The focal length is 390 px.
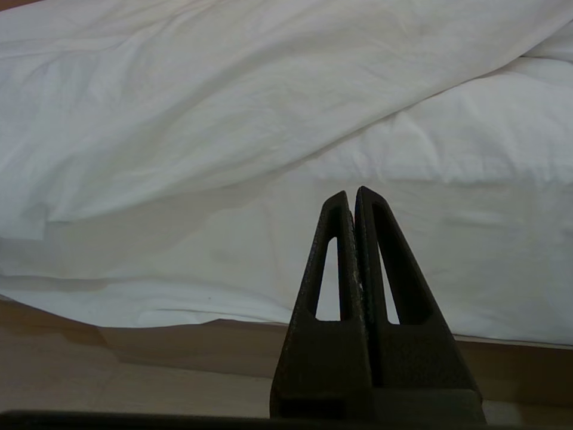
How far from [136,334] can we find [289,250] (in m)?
0.45

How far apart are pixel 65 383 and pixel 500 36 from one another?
98.6 centimetres

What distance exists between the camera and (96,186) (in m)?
0.39

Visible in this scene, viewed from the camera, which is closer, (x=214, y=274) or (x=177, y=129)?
(x=177, y=129)

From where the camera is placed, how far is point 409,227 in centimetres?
41.3

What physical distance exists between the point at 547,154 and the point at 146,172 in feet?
1.29

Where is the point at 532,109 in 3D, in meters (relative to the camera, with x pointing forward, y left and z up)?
(0.390, -0.261, 0.112)

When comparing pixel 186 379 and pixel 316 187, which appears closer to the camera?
pixel 316 187

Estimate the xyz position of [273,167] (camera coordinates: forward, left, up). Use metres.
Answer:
(0.402, 0.012, 0.049)

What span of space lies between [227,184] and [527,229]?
0.31 m

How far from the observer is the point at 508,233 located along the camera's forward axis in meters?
0.39

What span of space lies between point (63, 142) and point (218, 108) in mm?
146

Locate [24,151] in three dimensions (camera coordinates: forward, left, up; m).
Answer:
(0.383, 0.245, 0.059)

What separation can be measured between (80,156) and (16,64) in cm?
14.3

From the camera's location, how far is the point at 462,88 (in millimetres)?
415

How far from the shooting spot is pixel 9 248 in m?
0.57

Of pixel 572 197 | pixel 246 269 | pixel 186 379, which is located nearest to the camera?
pixel 572 197

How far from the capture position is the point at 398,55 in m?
0.39

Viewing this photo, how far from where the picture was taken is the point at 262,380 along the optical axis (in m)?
0.77

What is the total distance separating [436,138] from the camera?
1.282ft

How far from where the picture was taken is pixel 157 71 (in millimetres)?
383

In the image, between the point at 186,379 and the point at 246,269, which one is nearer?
the point at 246,269

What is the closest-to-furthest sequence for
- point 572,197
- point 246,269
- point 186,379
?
point 572,197 < point 246,269 < point 186,379
